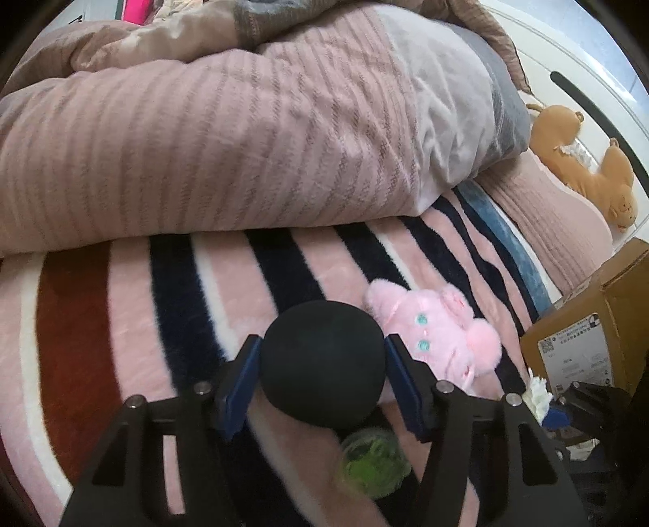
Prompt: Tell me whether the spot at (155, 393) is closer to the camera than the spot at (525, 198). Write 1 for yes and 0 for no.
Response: 1

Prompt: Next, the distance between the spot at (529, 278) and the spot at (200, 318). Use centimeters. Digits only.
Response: 37.7

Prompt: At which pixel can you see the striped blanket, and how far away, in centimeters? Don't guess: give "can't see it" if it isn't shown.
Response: (122, 308), 11.1 centimeters

